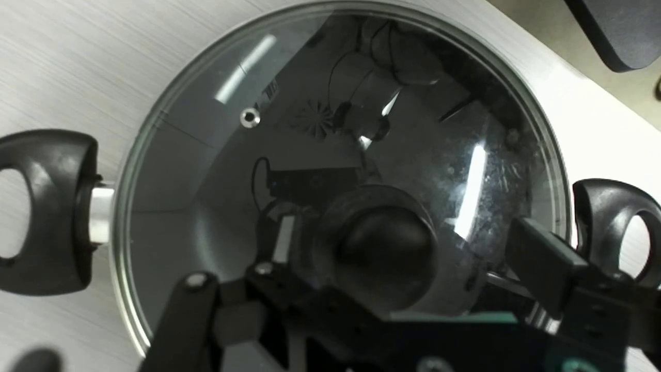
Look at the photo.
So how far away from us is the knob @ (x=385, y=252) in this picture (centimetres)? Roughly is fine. 16cm.
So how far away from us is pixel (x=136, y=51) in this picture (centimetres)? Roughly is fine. 28cm.
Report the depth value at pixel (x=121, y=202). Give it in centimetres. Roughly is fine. 19cm.
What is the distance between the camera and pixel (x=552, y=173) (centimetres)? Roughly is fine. 21cm.
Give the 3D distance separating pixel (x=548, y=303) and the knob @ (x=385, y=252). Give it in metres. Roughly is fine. 0.06m.
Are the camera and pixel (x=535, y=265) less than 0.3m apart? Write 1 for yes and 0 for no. 1
